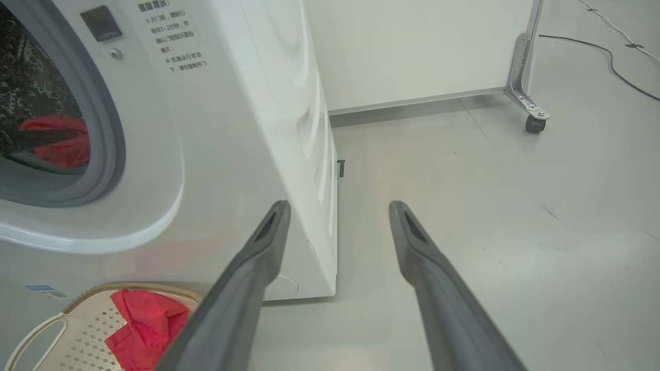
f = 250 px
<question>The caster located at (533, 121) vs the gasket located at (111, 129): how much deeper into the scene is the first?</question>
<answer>0.423 metres.</answer>
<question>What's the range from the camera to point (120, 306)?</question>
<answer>0.342 metres.</answer>
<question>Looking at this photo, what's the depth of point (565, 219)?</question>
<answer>0.472 metres.</answer>
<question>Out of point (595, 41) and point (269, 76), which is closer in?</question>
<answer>Point (269, 76).</answer>
